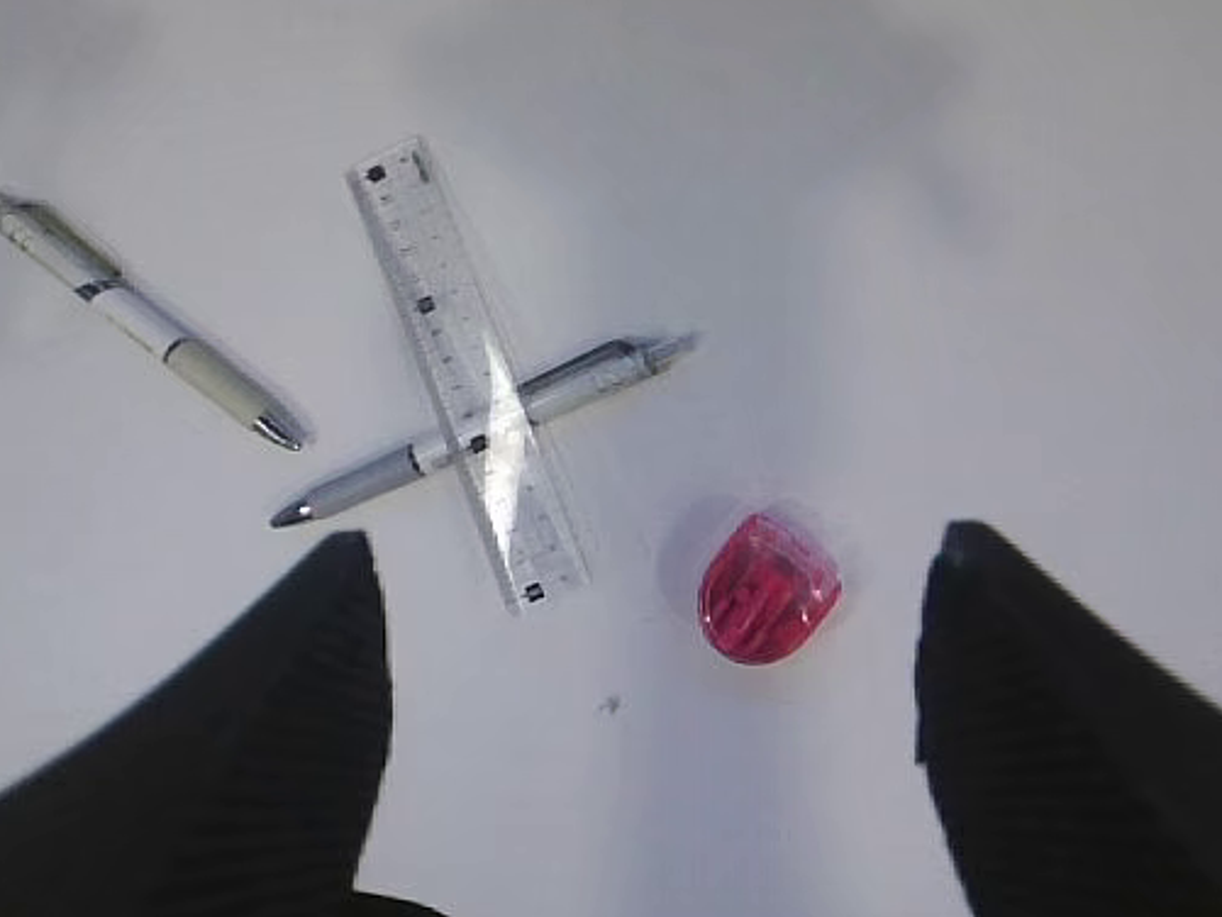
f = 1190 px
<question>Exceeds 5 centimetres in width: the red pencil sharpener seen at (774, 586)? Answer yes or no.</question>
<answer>No</answer>
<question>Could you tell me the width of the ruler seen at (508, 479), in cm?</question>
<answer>About 2.8 centimetres</answer>
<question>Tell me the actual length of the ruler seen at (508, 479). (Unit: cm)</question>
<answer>About 15.9 centimetres</answer>
